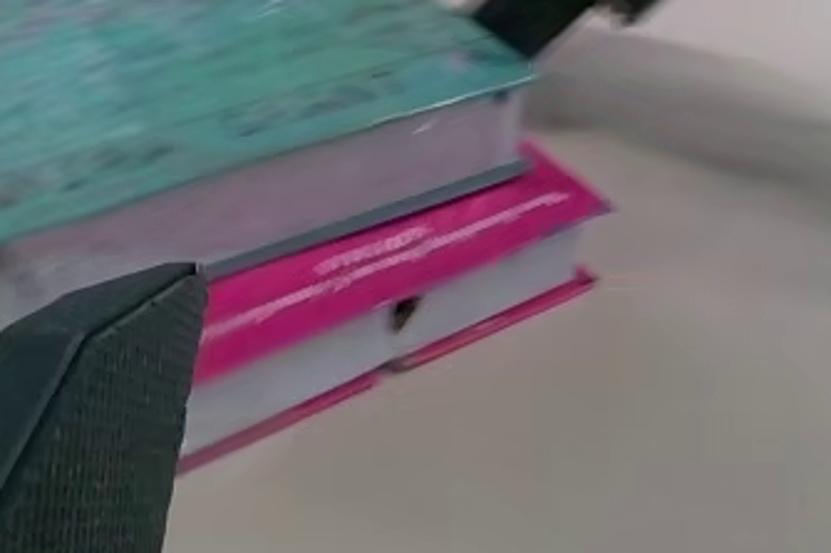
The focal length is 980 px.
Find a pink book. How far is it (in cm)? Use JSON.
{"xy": [306, 328], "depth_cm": 23.6}
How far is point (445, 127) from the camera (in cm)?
27.0
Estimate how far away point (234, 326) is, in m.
0.23
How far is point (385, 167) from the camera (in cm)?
26.6
